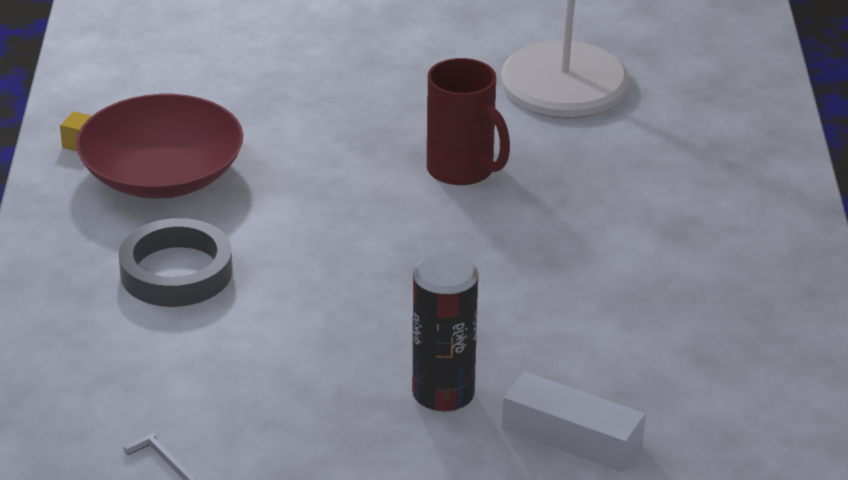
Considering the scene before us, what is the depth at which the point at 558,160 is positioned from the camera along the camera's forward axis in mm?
2176

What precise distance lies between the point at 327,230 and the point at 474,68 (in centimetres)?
21.4

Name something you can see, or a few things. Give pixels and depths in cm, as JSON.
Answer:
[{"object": "can", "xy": [444, 332], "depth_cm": 181.6}]

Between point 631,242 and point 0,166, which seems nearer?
point 631,242

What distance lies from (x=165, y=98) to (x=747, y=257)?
0.589 m

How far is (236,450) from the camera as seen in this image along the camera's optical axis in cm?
183.2

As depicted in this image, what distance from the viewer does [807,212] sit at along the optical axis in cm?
211.0

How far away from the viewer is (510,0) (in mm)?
2423

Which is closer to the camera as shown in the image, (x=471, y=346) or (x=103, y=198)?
(x=471, y=346)

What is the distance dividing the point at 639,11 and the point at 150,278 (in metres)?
0.699

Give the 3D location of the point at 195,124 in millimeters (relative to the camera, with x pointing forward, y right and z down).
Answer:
(2186, -224, -113)

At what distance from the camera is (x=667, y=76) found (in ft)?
7.550

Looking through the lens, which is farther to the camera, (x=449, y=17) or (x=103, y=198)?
(x=449, y=17)

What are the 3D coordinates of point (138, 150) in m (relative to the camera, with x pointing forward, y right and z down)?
(2.175, -0.279, -0.087)

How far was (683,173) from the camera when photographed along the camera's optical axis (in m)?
2.160

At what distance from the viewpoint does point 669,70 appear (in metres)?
2.311

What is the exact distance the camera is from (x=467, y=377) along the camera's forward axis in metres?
1.855

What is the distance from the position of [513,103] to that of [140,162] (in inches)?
15.10
